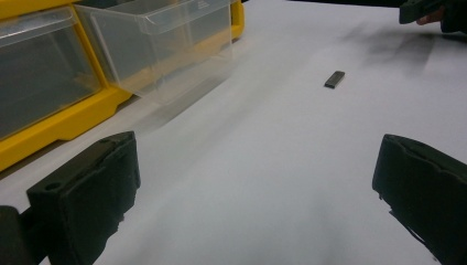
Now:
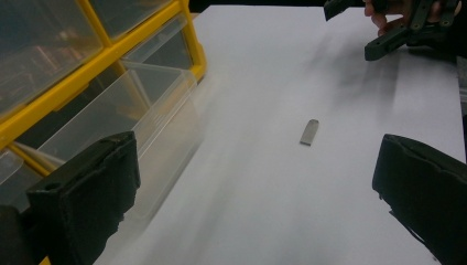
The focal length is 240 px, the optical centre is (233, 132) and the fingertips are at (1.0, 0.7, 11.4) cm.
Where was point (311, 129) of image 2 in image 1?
[337, 77]
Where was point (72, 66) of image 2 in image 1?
out of view
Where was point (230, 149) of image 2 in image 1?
[255, 84]
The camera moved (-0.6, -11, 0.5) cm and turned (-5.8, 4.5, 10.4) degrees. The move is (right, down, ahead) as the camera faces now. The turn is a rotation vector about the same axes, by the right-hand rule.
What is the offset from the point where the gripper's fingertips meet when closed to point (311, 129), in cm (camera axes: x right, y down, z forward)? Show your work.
In image 1: (337, 77)
Lens distortion: small
Without the rotation = (337, 77) rotated by (5.8, -4.5, -10.4) degrees = (305, 36)
Shift in y = 36 − 129 = -93 px
Pixels from centre = 36 − 132 = -96 px
Depth = (focal length × move down − pixels from centre × move ahead) / shift = (240 × (-11) − (-96) × 0.5) / (-93) = (-2640 − (-48)) / (-93) = -2592 / (-93) = 27.9 cm
Right of the camera = (x − centre x) × depth / focal length = (311 − 233) × 27.9 / 240 = 9.1 cm
Down from the camera = (y − centre y) × depth / focal length = (129 − 132) × 27.9 / 240 = -0.3 cm
Offset = (right, down, depth) − fingertips = (9.1, -0.3, 27.9) − (1.0, 0.7, 11.4) = (8.1, -1.0, 16.5) cm
Between the fingers? no
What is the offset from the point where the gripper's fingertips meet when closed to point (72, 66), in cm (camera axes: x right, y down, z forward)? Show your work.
In image 1: out of view, so can't triangulate
Estimated depth ≈ 21.2 cm
Right of the camera ≈ -14.4 cm
Down from the camera ≈ -5.9 cm
Offset = (right, down, depth) − fingertips = (-14.4, -5.9, 21.2) − (1.0, 0.7, 11.4) = (-15.4, -6.6, 9.8) cm
Between the fingers? no
